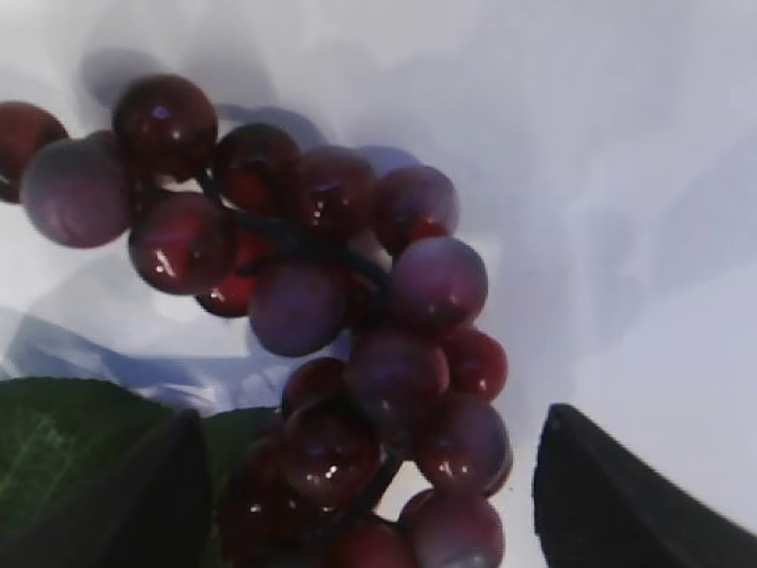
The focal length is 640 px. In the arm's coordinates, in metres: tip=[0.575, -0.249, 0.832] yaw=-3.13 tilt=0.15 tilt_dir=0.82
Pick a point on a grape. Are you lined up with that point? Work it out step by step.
Grape: at (347, 395)
Where the gripper would land: (367, 424)
Gap right in the image ~ -0.004 m
Gap up in the image ~ 0.007 m
Image right, in the arm's axes = (cos(yaw), sin(yaw)) = (cos(-3.13), sin(-3.13)) = (-1.000, -0.012)
Image up, in the arm's axes = (-sin(yaw), cos(yaw)) = (0.012, -1.000)
Move = gap right * image right + gap up * image up = -0.004 * (-1.000, -0.012) + 0.007 * (0.012, -1.000) = (0.004, -0.007) m
Goal = tip + move = (0.575, -0.249) + (0.004, -0.007) = (0.579, -0.256) m
Length of the move = sqrt(0.004**2 + (-0.007)**2) = 0.008 m
Lined up (within 0.02 m)? 0.008 < 0.02, so yes
